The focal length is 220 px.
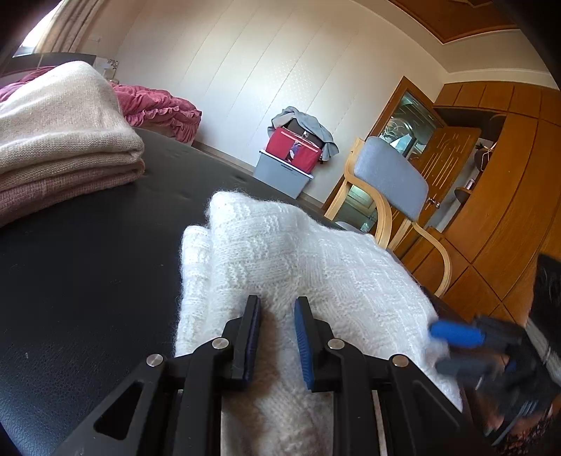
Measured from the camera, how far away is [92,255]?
0.402 feet

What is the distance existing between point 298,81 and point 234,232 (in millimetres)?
2505

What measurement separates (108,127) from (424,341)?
1.197ft

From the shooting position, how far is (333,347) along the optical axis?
0.07 metres

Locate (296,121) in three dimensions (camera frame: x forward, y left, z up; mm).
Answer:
(1769, -187, 1142)

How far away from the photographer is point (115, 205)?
0.18 metres

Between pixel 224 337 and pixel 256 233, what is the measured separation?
8.0cm

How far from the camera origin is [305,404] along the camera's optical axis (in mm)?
79

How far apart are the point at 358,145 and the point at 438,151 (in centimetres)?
215.9

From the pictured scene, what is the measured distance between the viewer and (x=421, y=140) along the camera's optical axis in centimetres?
222.6

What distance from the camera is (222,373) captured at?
0.06 meters

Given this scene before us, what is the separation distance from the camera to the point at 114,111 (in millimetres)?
175

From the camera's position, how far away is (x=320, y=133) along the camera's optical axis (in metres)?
1.78

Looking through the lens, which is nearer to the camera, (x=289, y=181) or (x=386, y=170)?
(x=386, y=170)

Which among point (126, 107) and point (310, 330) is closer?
point (310, 330)

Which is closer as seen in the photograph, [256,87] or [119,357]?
[119,357]

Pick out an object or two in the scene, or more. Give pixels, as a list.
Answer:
- black padded table (88, 263)
- white knitted sweater (298, 246)

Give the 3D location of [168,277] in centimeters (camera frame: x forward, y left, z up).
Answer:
(15.2, 8.4, -2.6)
